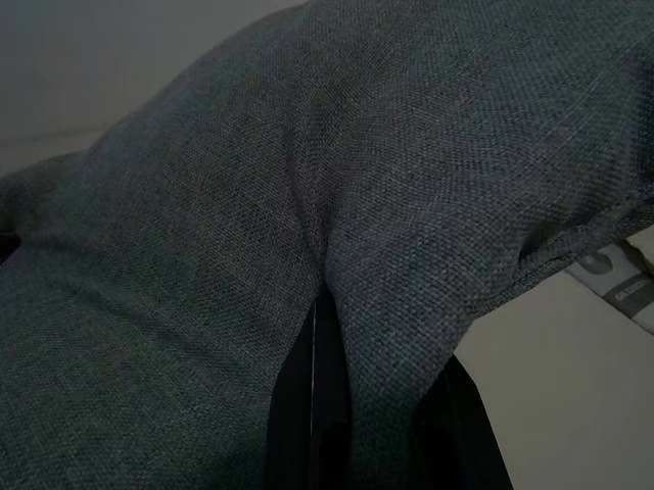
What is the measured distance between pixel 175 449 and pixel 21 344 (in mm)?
63

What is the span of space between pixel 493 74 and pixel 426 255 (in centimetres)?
4.6

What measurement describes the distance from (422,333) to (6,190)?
164 millimetres

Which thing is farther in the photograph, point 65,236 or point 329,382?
point 65,236

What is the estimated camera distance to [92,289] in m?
0.12

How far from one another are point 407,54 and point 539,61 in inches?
1.22

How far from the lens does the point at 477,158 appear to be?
0.08 meters

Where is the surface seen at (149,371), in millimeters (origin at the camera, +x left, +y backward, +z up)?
(45, -104, -34)

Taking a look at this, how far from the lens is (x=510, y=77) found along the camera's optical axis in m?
0.09

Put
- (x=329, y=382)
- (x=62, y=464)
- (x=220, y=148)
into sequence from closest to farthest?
1. (x=329, y=382)
2. (x=62, y=464)
3. (x=220, y=148)

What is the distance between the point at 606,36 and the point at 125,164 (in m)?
0.14

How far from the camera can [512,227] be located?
7.1cm

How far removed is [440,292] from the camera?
6.7 cm

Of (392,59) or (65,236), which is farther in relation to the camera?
(65,236)

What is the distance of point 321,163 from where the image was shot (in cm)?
10.9

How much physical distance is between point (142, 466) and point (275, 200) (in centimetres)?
7.0

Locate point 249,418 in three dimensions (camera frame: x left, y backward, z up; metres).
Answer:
(0.018, -0.096, -0.042)

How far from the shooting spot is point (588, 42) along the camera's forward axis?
0.271ft

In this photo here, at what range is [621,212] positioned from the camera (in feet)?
0.27

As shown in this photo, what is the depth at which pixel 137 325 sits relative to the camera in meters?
0.11

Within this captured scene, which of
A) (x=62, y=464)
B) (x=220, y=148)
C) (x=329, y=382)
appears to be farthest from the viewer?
(x=220, y=148)

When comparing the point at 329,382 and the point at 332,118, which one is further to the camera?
the point at 332,118

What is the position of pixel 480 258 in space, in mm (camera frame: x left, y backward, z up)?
(-26, -69, -3)
